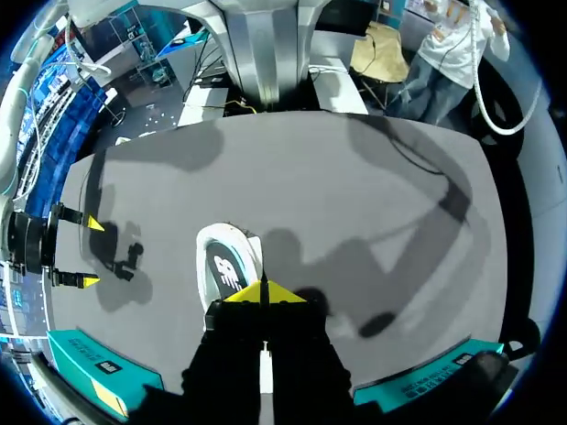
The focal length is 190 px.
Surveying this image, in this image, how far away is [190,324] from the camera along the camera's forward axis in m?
0.29

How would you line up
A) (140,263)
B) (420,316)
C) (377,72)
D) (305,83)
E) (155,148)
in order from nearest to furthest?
(420,316)
(140,263)
(155,148)
(305,83)
(377,72)

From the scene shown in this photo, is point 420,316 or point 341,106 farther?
point 341,106

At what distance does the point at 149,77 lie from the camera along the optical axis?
154.8 cm

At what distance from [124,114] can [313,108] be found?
2.37 metres

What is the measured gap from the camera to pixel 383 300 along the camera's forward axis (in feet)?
0.97

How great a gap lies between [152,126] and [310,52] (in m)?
1.54

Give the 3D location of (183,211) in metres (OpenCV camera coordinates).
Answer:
(-0.199, -0.003, 0.352)

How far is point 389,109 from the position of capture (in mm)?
1185

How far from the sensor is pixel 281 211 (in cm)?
34.9

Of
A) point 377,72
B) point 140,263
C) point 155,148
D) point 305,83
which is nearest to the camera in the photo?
point 140,263

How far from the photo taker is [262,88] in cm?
62.6

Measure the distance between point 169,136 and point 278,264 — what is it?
0.41 meters

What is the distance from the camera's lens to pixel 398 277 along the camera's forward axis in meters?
0.31

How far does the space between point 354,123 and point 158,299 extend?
22.84 inches

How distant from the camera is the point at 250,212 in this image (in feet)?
1.14

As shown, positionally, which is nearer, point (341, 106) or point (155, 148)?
point (155, 148)

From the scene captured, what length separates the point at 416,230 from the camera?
0.33 meters

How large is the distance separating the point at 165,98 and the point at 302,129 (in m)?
2.03

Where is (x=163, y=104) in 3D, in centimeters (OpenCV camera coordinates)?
(-123.8, -113.2, 150.9)

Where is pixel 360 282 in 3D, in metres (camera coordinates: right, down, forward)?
(0.137, 0.123, 0.308)

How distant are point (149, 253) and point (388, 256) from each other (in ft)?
1.55
